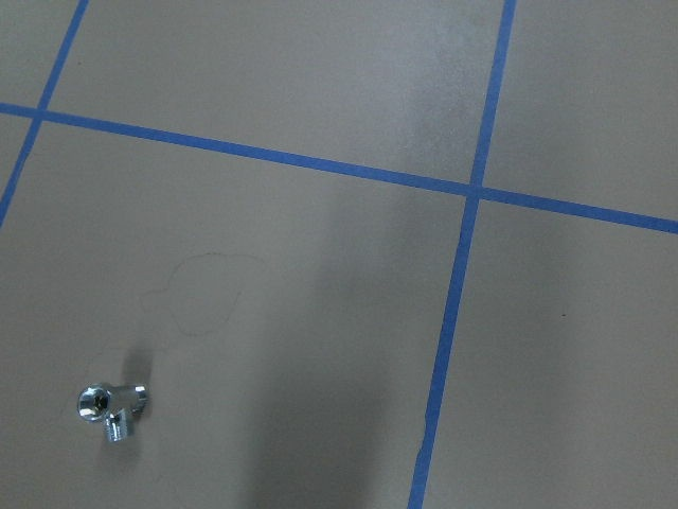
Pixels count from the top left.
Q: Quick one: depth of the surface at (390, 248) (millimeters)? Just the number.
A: 393
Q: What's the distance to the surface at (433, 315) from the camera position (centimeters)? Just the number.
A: 37.8
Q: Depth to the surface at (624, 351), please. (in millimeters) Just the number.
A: 358
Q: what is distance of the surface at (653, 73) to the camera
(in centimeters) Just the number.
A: 40.3
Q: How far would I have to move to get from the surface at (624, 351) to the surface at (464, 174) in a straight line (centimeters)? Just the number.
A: 17.9
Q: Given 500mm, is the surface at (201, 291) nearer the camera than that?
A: yes
